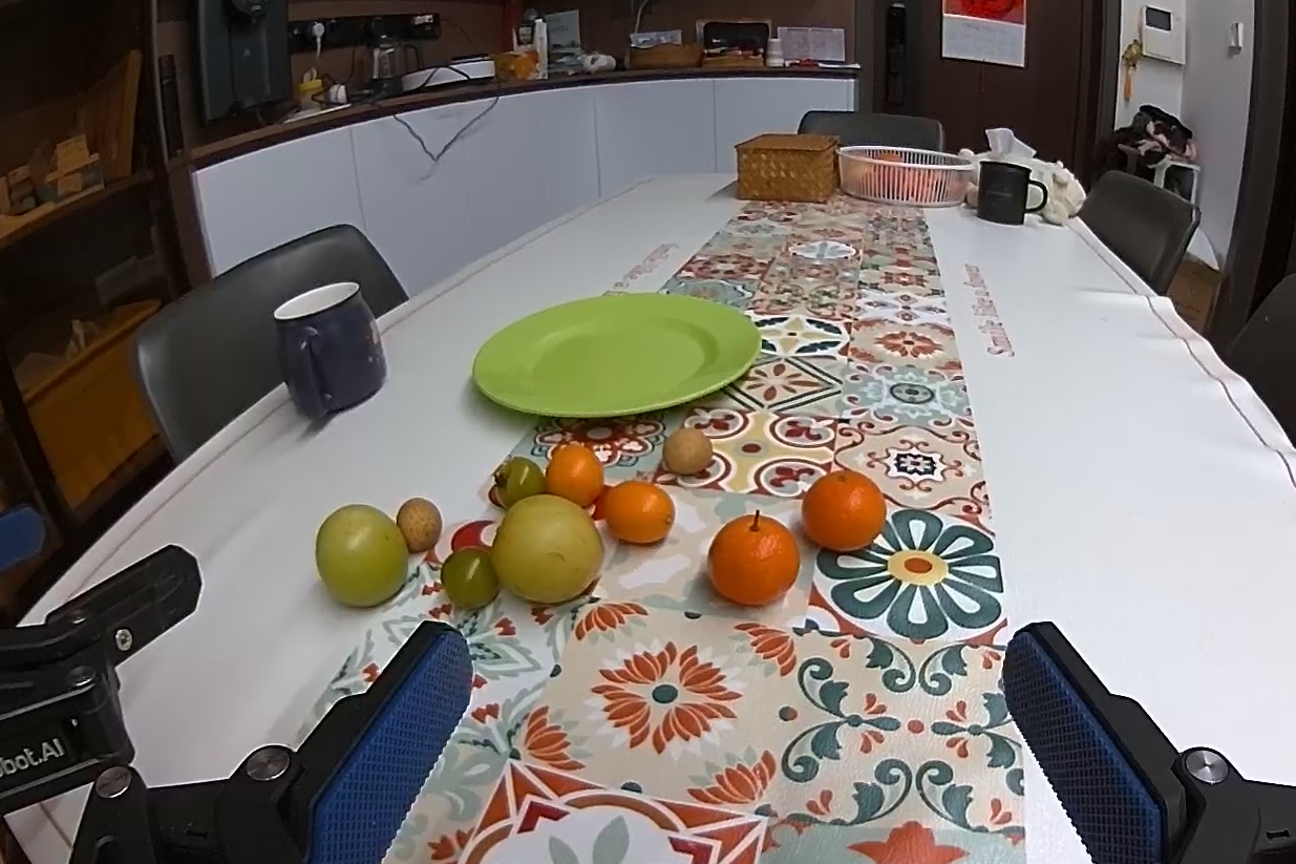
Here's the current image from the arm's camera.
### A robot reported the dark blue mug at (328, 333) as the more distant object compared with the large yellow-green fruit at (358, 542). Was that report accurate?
Yes.

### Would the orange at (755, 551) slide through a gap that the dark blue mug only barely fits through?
Yes.

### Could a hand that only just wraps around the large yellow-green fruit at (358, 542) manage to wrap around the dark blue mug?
No.

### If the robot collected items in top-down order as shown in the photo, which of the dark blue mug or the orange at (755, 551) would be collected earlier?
The dark blue mug.

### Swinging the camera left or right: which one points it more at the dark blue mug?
Left.

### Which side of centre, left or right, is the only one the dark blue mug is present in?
Left.

